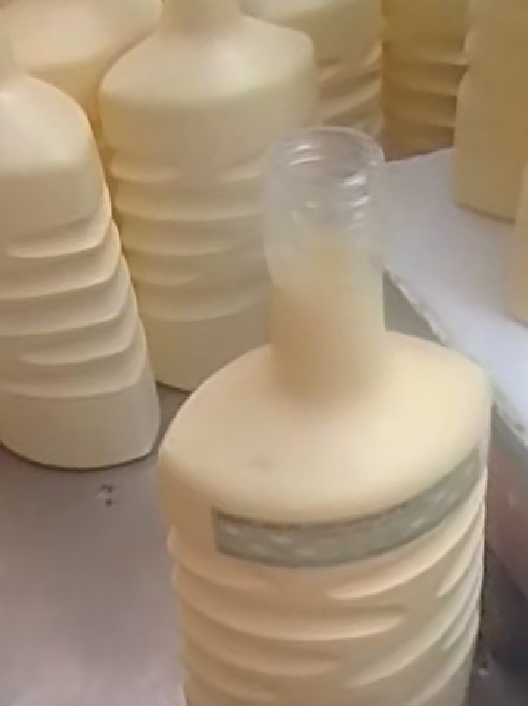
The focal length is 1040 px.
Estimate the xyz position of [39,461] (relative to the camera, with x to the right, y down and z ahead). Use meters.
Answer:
(-0.106, 0.051, 0.514)

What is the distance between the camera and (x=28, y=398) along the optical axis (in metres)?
0.482

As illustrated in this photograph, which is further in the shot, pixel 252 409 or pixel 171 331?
pixel 171 331

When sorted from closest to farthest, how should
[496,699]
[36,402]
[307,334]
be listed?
1. [307,334]
2. [496,699]
3. [36,402]

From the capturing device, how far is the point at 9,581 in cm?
47.3

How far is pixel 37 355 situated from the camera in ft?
1.520

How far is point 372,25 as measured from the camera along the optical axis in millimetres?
523

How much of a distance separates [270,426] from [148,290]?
0.240 metres

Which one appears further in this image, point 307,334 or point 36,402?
point 36,402

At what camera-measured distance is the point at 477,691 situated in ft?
1.393

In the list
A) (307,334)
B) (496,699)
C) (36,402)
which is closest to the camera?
(307,334)

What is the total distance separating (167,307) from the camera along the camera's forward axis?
507mm

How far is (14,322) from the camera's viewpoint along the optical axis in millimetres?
453

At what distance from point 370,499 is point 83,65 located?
0.900 ft

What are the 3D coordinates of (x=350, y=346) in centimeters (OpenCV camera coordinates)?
(2.2, -0.2, 26.7)

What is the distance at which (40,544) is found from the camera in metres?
0.488

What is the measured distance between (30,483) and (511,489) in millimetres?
251

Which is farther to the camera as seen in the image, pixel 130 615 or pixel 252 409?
pixel 130 615

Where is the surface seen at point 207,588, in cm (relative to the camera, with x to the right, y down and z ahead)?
(-1.6, 6.9, 31.4)

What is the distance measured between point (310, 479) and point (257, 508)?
0.057 ft

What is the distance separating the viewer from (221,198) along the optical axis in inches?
18.29

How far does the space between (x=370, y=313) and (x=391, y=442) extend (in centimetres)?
3.6

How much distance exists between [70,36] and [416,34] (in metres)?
0.174
